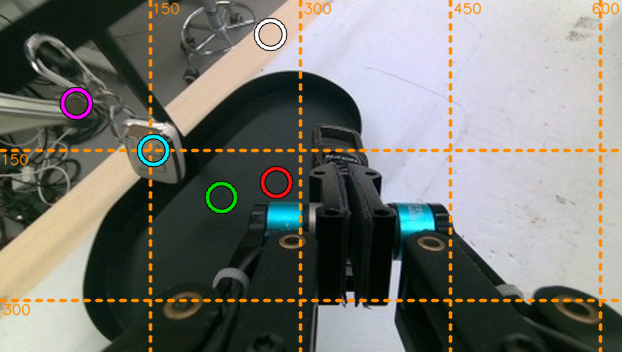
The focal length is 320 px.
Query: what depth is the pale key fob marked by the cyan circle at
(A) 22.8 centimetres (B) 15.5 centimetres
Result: A
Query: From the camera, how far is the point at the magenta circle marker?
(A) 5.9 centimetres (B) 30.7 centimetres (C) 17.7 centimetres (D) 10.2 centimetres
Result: C
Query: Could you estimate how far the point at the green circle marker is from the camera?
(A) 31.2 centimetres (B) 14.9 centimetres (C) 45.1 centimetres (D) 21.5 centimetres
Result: A
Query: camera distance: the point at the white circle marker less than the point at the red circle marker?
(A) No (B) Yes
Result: A
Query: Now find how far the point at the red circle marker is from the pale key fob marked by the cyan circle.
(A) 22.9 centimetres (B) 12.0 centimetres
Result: B
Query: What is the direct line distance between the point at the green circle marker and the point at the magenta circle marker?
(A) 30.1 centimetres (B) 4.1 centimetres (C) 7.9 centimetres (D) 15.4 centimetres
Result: D
